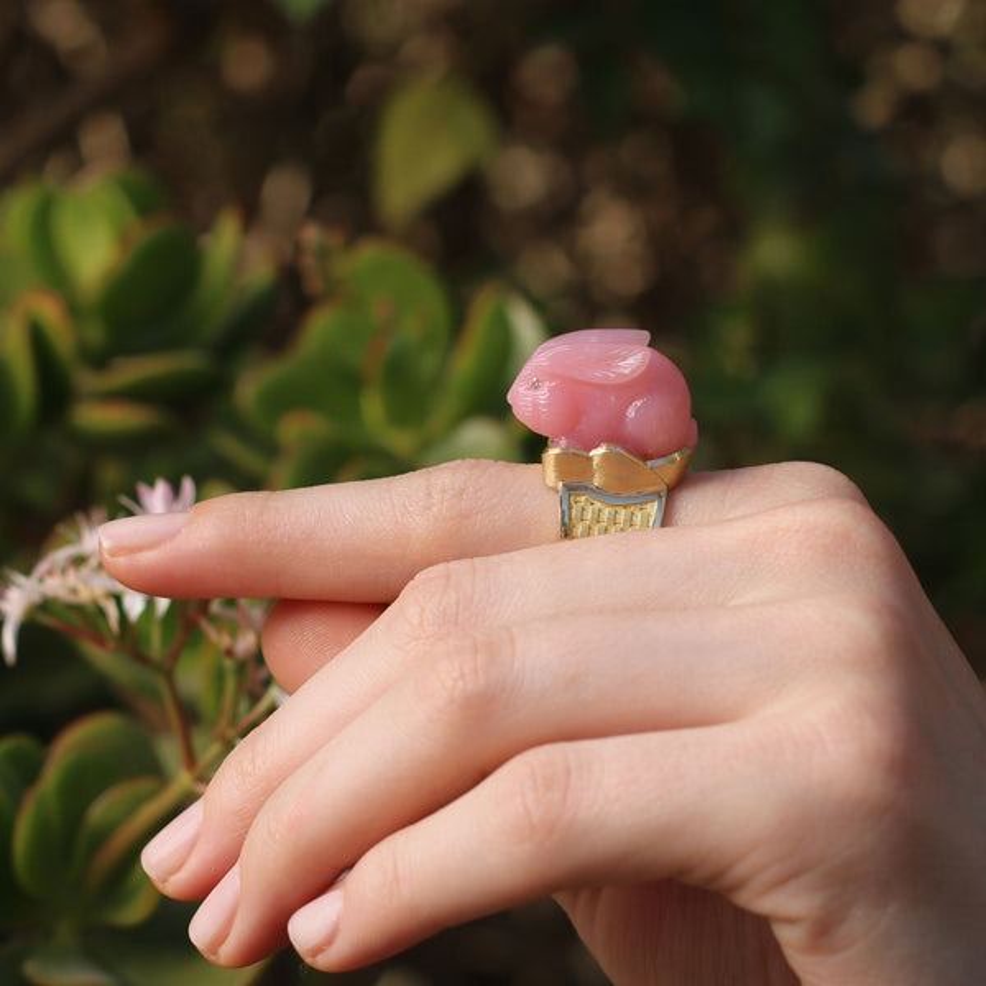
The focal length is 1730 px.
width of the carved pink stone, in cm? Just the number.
1.5
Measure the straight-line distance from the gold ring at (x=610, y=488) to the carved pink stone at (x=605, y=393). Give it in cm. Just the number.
1.2
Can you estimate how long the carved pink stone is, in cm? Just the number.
2.2
